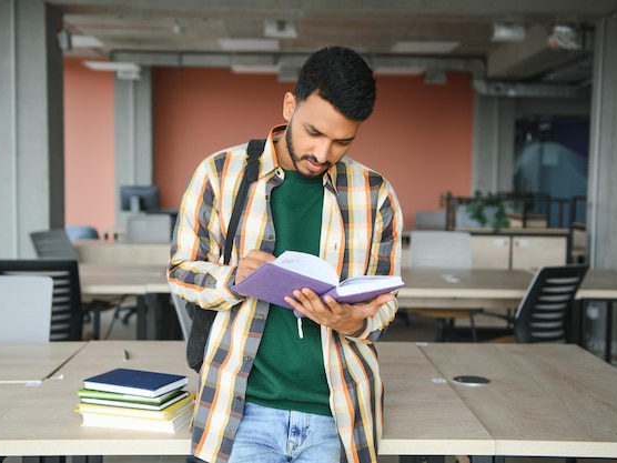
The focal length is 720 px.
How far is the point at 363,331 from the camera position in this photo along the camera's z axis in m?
1.62

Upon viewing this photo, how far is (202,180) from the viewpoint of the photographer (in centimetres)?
166

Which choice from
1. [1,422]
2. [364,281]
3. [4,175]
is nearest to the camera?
[364,281]

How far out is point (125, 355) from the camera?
252cm

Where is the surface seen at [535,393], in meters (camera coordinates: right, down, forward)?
(0.68, 0.48, 2.15)

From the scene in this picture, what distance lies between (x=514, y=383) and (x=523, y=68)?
9919 mm

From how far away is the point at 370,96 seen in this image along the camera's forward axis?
1.53 metres

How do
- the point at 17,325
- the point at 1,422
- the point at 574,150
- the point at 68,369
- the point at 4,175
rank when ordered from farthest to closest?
the point at 574,150 > the point at 4,175 > the point at 17,325 > the point at 68,369 > the point at 1,422

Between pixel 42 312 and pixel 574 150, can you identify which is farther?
pixel 574 150

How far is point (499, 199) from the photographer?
24.1ft

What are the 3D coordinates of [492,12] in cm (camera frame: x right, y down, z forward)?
(181, -216, 708)

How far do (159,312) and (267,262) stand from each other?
3223 mm

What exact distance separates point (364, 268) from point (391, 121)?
1179 centimetres

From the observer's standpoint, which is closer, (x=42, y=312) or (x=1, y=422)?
(x=1, y=422)

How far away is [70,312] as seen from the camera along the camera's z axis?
4.23 metres

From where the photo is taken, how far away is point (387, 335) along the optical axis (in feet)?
23.4

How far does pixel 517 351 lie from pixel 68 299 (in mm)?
2663

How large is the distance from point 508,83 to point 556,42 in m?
4.64

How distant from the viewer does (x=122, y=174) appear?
12.4 m

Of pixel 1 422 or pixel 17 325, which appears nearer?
pixel 1 422

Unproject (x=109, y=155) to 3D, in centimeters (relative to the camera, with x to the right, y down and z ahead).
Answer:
(-363, -138, 1304)

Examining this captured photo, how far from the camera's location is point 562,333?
4194 millimetres

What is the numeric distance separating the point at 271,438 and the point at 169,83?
12122 millimetres
